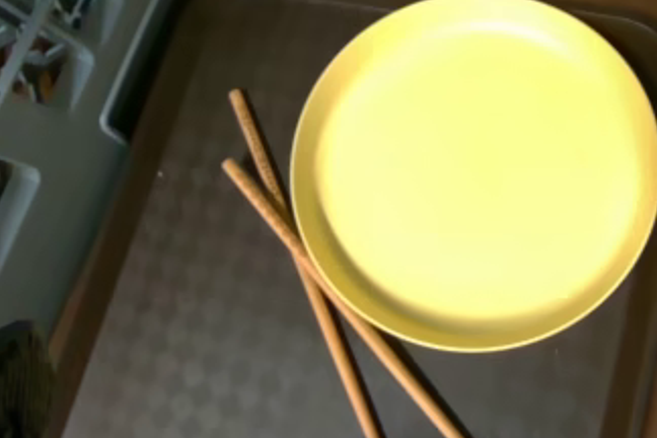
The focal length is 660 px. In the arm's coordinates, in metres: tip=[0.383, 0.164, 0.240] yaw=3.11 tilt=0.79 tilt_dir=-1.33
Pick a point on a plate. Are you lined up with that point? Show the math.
Plate: pixel (479, 144)
Where the gripper would land if lowered straight down: (502, 368)
Error right in the picture ≈ -0.005 m
Error up in the picture ≈ 0.113 m
Picture right, in the arm's axes = (cos(yaw), sin(yaw)) = (cos(3.11), sin(3.11)) = (-1.000, 0.032)
Picture up, in the arm's axes = (-sin(yaw), cos(yaw)) = (-0.032, -1.000)
Move = error right × picture right + error up × picture up = -0.005 × (-1.000, 0.032) + 0.113 × (-0.032, -1.000) = (0.001, -0.113) m
Target = tip + move = (0.383, 0.164) + (0.001, -0.113) = (0.384, 0.051) m
Distance to move = √(0.001² + (-0.113)²) = 0.113 m
Lined up (within 0.02 m)? 0.113 ≥ 0.02, so no
